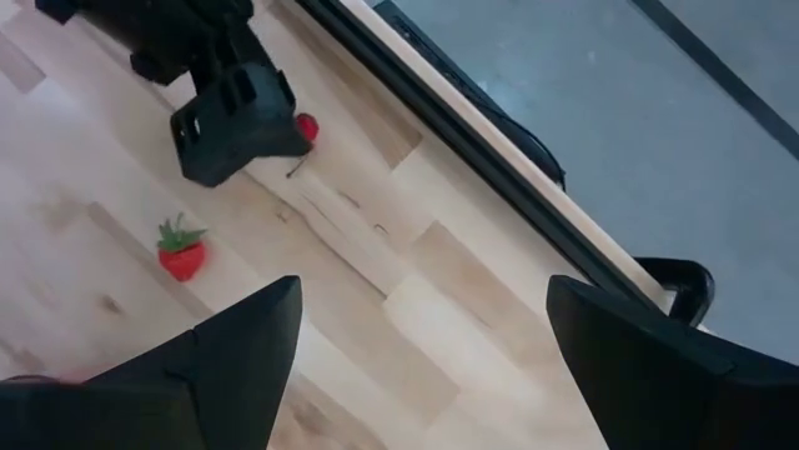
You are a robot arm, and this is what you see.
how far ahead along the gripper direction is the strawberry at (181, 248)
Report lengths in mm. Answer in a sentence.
Projected onto the approach axis, the distance from the fingertips to the strawberry at (181, 248) comes to 174 mm.

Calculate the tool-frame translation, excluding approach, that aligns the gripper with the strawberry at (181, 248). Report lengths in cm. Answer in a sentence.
The in-plane displacement from the gripper axis to the strawberry at (181, 248) amounts to 16.9 cm left and 6.4 cm down.

